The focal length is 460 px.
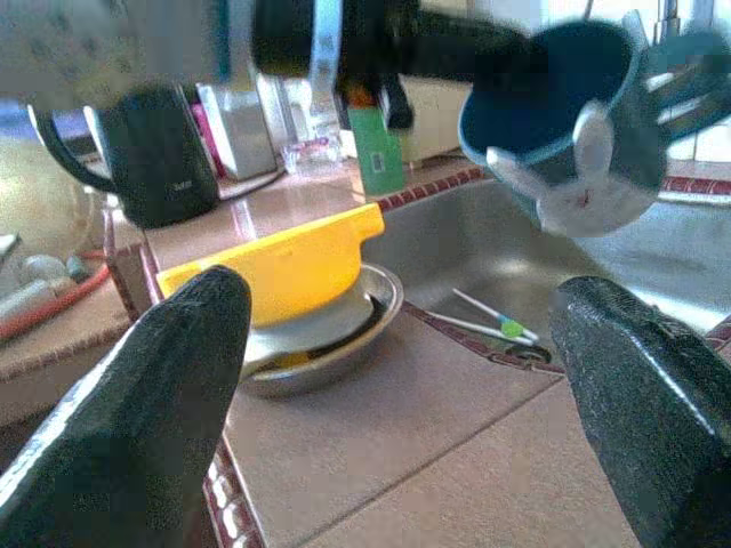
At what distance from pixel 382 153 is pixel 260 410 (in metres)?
0.411

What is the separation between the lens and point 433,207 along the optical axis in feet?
1.991

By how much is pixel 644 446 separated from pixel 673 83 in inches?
7.13

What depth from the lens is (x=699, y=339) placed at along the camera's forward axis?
0.068m

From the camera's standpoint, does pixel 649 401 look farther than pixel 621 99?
No

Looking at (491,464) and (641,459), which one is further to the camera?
(491,464)

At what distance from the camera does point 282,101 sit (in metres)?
0.956

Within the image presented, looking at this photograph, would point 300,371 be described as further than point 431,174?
No

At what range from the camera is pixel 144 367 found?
6.1 centimetres

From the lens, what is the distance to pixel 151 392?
60mm

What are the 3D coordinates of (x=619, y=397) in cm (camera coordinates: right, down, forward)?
(4.1, 2.1, 7.3)

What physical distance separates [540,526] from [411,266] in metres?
0.454

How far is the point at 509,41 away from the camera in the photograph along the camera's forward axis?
0.720ft

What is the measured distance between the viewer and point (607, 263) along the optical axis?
529 millimetres

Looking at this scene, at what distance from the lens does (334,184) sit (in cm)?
71.9

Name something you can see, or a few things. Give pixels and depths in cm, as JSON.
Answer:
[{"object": "held cup", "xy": [547, 80], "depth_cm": 23.2}, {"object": "yellow bowl", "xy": [286, 268], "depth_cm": 25.6}]

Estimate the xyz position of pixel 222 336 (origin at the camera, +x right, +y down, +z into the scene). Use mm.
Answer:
(-25, 12, 82)

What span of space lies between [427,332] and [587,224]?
0.381ft
